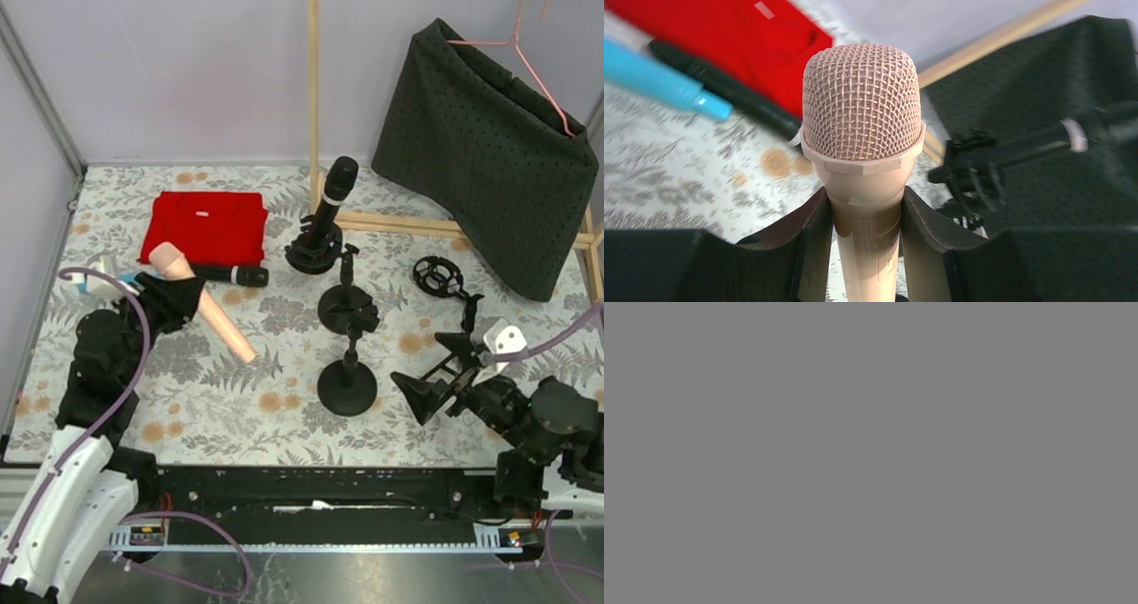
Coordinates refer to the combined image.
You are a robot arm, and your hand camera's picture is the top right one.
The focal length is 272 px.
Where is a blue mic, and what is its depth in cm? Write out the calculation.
Location: (661, 82)
Opposite edges: (654, 100), (670, 69)
Apparent span = √((670 − 654)² + (100 − 69)²) = 35 px
True span ≈ 3.2 cm
Distance from the camera = focal length × true span ÷ apparent span = 272 × 3.2 ÷ 35 = 24.9 cm
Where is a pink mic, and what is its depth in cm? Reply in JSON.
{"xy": [862, 103], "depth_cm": 8.7}
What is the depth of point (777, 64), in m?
0.350
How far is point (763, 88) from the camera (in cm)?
32.8
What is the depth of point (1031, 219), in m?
0.603
